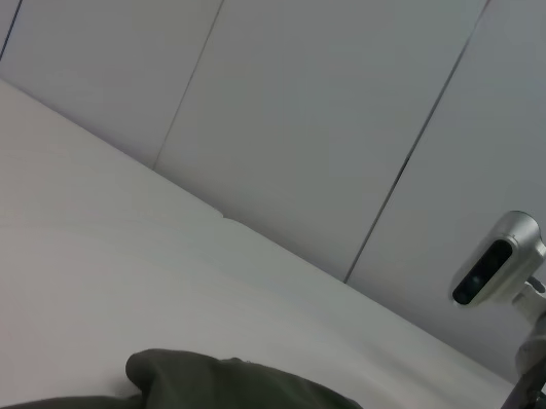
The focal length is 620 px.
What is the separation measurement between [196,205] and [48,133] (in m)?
0.264

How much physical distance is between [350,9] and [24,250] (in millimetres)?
630

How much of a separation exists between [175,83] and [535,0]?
574 mm

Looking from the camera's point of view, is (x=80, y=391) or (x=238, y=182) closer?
(x=80, y=391)

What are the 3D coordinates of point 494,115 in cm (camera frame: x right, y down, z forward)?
(30.8, -12.4, 88.8)

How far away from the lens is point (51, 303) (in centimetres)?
48.9

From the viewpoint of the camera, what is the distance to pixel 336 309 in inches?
31.49

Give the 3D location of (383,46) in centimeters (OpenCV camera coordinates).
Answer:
(16.5, -23.7, 94.5)

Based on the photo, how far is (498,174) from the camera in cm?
88.8

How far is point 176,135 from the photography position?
1.089 metres

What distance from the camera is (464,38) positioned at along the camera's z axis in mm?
900

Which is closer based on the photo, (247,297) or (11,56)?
(247,297)

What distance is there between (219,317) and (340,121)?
462 millimetres

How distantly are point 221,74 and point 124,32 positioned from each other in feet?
0.693

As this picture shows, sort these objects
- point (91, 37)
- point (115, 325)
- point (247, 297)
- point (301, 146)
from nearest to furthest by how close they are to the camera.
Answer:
1. point (115, 325)
2. point (247, 297)
3. point (301, 146)
4. point (91, 37)

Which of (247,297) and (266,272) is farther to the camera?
(266,272)

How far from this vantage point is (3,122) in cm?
92.9

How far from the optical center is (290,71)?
1.004 metres

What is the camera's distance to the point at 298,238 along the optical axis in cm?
100.3

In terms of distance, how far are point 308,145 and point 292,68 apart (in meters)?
0.127

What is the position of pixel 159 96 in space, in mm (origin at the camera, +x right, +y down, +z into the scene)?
(-199, -192, 1099)

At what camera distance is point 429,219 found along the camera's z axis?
0.925 m

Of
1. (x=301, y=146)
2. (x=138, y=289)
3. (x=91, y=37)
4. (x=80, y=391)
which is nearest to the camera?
(x=80, y=391)
